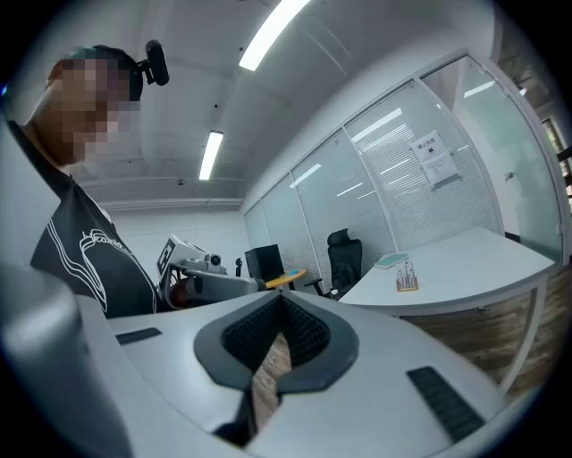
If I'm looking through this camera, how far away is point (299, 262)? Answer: 7.6 ft
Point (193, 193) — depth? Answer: 11.3 ft
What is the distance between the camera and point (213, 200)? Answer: 11.0 ft
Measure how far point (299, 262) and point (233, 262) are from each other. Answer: 6.9 ft
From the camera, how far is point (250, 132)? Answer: 8.6 ft
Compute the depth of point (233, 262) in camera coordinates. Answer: 11.6 ft
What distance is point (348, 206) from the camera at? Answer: 5.2 ft
